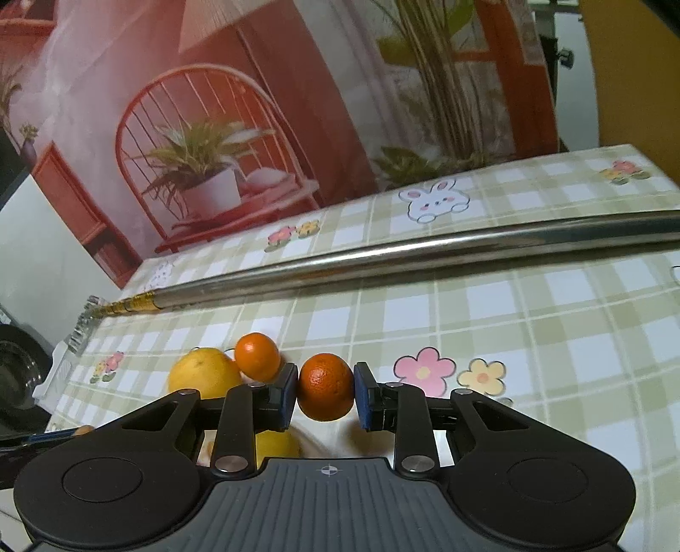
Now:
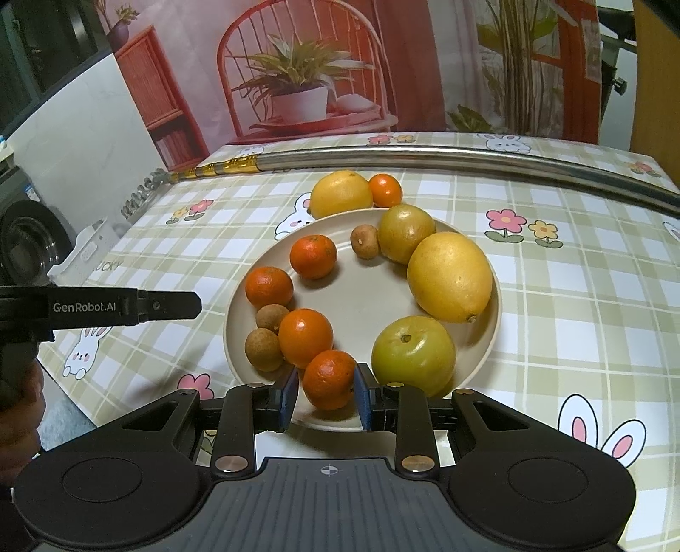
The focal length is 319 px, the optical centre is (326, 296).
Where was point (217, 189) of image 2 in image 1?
[128, 335]
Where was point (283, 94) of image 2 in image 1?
[191, 187]
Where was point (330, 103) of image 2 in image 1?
[240, 185]
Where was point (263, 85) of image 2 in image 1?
[169, 183]
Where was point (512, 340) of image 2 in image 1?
out of view
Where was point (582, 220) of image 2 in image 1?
[550, 332]
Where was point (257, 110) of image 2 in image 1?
[172, 209]
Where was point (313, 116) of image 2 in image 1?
[227, 204]
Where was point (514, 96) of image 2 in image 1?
[444, 115]
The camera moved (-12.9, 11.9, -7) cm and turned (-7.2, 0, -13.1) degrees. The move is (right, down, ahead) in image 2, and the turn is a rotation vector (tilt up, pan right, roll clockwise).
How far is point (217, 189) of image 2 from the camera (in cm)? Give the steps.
In image 1: (128, 335)
Lens distortion: too large to triangulate
Depth by eye: about 50.8 cm
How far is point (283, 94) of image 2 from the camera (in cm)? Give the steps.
In image 1: (191, 187)
Lens distortion: too large to triangulate
Depth by eye: about 68.5 cm
